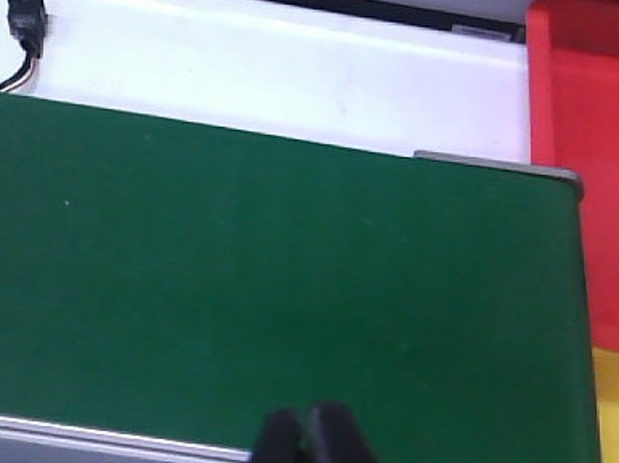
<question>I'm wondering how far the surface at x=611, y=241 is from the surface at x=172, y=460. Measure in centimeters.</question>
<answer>27.2 cm</answer>
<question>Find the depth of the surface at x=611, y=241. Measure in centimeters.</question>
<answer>43.1 cm</answer>
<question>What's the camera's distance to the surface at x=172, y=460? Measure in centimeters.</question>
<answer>27.9 cm</answer>
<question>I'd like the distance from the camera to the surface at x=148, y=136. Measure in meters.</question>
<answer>0.352 m</answer>
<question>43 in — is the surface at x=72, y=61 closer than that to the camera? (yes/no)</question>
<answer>yes</answer>
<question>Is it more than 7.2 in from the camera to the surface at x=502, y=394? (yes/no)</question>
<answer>yes</answer>
